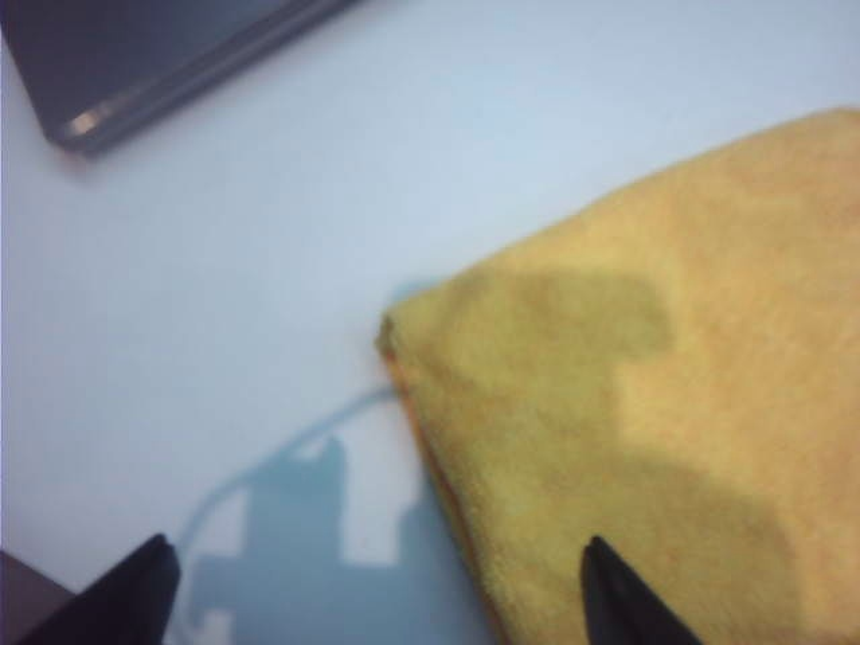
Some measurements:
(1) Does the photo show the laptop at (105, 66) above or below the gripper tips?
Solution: above
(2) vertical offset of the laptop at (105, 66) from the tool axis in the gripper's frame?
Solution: 4.5 cm up
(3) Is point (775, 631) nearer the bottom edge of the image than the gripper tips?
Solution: yes
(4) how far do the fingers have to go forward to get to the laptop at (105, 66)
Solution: 16.5 cm
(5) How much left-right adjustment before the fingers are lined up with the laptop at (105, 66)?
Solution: 11.1 cm to the left
